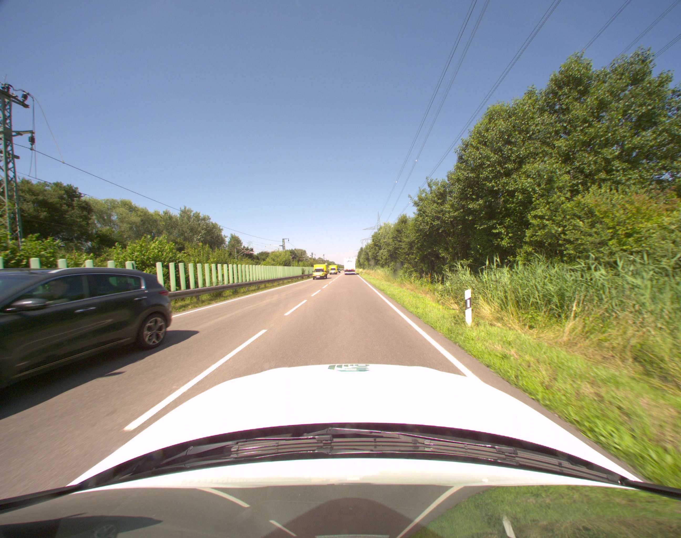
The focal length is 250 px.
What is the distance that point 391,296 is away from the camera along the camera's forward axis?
1299 cm

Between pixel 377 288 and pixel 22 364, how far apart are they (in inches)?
653

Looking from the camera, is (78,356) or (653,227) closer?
(78,356)

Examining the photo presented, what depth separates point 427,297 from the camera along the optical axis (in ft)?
43.6

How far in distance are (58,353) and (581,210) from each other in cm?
1205

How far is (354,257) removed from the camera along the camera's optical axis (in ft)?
191

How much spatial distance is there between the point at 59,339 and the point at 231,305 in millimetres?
7883

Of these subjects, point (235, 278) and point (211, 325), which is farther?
point (235, 278)

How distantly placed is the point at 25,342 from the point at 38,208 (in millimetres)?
45887

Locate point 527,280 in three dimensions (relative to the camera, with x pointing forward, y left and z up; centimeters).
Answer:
(684, -490, -36)

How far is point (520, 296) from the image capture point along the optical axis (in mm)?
7409

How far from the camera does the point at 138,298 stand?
190 inches

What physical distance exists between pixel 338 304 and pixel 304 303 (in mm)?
1580

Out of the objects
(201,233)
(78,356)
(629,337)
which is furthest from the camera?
(201,233)

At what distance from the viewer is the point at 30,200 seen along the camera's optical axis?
31.3m

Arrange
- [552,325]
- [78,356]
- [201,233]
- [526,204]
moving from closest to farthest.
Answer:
[78,356]
[552,325]
[526,204]
[201,233]

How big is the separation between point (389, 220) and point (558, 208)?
28381 millimetres

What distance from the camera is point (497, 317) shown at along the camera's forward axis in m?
6.97

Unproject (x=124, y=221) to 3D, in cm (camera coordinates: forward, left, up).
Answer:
(4969, 4295, 889)

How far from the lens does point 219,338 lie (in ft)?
19.0

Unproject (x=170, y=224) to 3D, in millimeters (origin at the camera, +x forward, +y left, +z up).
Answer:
(63517, 43617, 10556)

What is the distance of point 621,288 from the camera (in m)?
4.67

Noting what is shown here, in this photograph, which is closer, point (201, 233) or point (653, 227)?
point (653, 227)
